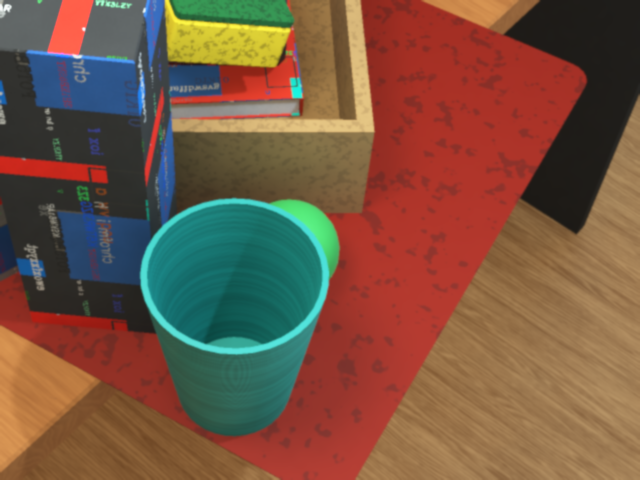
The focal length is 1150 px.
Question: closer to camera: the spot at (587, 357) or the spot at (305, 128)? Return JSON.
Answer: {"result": "spot at (305, 128)"}

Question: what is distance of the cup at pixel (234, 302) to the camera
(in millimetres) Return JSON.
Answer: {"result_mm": 624}

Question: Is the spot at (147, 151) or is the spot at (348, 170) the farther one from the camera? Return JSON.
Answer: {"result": "spot at (348, 170)"}

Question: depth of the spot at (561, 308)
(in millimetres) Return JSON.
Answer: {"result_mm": 1464}

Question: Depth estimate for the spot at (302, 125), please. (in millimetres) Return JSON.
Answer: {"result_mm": 647}

